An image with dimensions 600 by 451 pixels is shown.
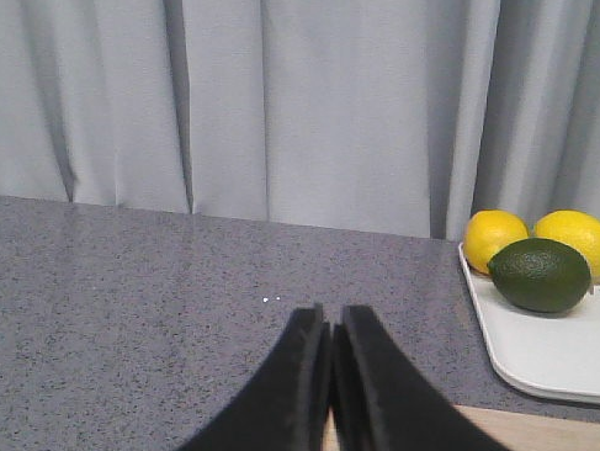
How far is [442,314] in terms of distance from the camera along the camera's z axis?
528 millimetres

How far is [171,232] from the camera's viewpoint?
651mm

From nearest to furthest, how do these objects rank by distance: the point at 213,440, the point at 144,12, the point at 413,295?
1. the point at 213,440
2. the point at 413,295
3. the point at 144,12

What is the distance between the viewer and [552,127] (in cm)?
65.1

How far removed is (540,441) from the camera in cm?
36.9

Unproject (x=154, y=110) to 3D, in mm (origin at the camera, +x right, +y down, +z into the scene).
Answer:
(-153, -122, 646)

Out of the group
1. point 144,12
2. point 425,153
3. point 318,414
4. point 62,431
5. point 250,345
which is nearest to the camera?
point 318,414

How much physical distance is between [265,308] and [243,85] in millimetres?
243

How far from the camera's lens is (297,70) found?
24.46 inches

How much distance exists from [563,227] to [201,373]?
0.38 metres

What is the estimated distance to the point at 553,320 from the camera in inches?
20.71

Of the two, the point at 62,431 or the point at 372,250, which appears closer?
the point at 62,431

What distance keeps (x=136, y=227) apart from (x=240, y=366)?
0.27 m

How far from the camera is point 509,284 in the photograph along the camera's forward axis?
1.710 ft

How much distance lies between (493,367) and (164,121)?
41.2 centimetres

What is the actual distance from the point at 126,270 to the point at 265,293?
0.432 ft

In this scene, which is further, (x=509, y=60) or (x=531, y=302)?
(x=509, y=60)

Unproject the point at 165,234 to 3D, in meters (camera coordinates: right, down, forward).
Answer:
(-0.140, 0.009, 0.643)

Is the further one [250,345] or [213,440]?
[250,345]

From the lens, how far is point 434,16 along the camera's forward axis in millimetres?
598

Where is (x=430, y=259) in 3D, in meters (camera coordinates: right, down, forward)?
(0.139, 0.036, 0.636)

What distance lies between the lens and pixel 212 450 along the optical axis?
0.07m

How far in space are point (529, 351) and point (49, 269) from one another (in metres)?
0.42
